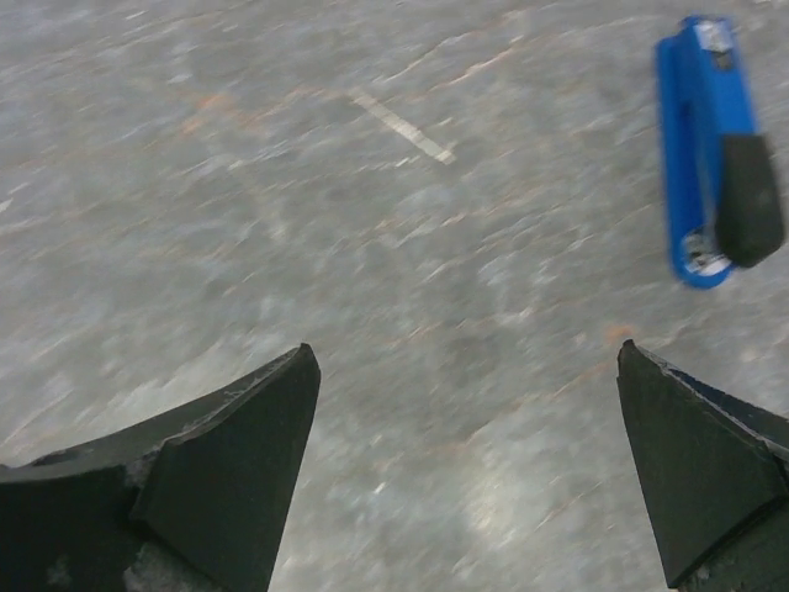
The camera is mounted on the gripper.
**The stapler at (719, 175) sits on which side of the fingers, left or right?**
Hmm, right.

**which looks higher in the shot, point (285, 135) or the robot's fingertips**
In the shot, point (285, 135) appears higher than the robot's fingertips.

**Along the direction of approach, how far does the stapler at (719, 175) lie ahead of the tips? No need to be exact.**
Approximately 5in.

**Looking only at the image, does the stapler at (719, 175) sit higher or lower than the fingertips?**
In the image, the stapler at (719, 175) appears higher than the fingertips.

